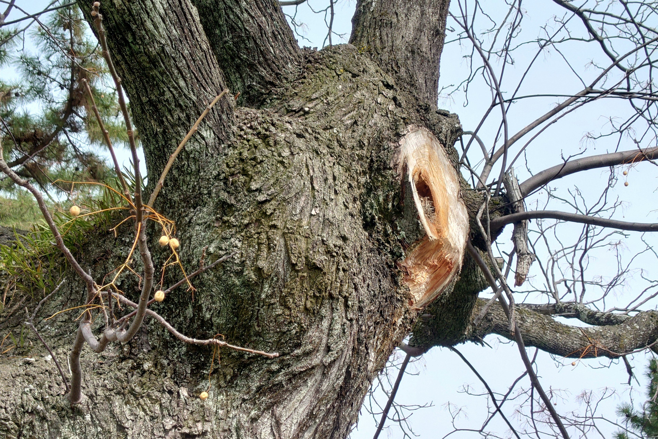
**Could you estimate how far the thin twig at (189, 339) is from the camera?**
Roughly 66.6 centimetres

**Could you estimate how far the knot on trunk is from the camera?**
Roughly 103.8 centimetres

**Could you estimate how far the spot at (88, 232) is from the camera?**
Roughly 95.5 centimetres

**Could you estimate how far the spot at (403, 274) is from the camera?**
Roughly 98.0 centimetres

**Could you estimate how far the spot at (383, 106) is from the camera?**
Roughly 110.0 centimetres

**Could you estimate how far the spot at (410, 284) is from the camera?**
Roughly 99.6 centimetres

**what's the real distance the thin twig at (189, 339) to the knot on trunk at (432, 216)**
Roughly 53.4 centimetres

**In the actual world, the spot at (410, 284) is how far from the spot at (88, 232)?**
Roughly 56.0 centimetres

